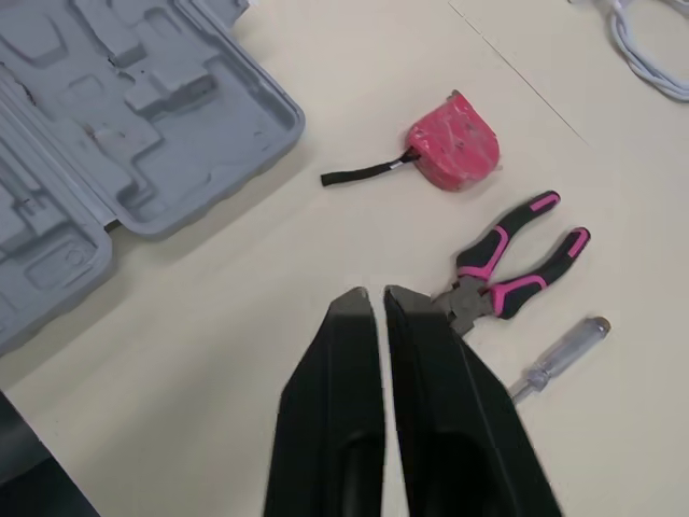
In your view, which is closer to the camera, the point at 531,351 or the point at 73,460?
the point at 73,460

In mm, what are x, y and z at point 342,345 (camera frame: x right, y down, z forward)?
(0, 14, 71)

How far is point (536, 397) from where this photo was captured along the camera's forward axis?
0.25m

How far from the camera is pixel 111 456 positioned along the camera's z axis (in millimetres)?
197

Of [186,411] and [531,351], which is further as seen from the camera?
[531,351]

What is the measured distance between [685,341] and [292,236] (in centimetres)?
28.6

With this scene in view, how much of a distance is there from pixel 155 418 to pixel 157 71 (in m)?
0.19

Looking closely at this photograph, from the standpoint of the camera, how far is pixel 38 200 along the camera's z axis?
204 mm

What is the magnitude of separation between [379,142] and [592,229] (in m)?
0.17

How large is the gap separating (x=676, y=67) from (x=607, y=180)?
0.549 feet

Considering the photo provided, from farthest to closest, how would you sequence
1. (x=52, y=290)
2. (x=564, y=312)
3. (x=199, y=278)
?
(x=564, y=312), (x=199, y=278), (x=52, y=290)

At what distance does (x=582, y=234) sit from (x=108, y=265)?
28.2cm

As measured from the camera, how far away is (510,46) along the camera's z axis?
0.34 m

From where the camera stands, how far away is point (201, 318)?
22.3 centimetres

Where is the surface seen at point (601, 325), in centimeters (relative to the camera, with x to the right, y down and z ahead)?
(16.4, 4.0, 26.4)

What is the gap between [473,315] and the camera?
24.3cm

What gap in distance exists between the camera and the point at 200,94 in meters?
0.25

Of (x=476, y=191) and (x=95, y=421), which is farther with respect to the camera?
(x=476, y=191)

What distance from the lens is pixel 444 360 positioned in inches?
2.71

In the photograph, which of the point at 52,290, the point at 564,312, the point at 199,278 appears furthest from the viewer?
the point at 564,312

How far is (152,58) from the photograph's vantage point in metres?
0.24

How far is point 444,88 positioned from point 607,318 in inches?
7.81

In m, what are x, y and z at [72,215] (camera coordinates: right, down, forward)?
(-0.129, -0.022, 0.199)
